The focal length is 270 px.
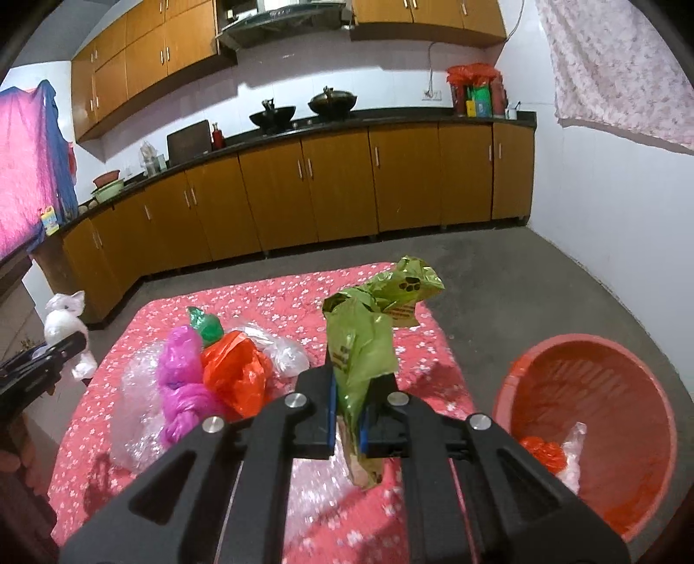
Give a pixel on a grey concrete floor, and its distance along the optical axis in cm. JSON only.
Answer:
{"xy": [499, 269], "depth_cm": 124.0}

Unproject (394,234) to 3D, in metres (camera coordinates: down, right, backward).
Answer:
(-0.318, 0.309, -1.703)

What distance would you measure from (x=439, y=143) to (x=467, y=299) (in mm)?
908

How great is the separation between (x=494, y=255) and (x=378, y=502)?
4.874 feet

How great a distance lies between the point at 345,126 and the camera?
1.274 metres

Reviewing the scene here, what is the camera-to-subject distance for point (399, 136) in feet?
4.292

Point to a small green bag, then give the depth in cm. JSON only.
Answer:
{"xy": [208, 326], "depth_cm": 27.2}

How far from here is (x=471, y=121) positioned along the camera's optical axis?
1247 millimetres

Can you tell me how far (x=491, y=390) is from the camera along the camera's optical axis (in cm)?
71.2

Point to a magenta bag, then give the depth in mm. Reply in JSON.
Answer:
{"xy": [180, 378], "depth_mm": 195}

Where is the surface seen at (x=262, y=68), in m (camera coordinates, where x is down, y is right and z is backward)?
(-1.585, -0.623, -1.424)

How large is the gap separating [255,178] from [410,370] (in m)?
1.456

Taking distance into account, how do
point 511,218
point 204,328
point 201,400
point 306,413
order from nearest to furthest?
1. point 306,413
2. point 201,400
3. point 204,328
4. point 511,218

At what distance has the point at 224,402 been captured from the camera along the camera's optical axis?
0.206m

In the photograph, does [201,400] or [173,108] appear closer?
[201,400]

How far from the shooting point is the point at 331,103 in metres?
1.322

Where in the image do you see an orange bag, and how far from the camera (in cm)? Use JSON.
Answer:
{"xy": [237, 373], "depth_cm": 20.6}

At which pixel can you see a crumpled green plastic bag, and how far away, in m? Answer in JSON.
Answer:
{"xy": [369, 334], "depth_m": 0.104}

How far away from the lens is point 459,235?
5.298ft

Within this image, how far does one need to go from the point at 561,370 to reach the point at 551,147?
1.628 meters

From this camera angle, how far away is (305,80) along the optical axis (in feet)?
4.952

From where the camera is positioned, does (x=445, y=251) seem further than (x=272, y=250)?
No

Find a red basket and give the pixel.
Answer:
[594,425]
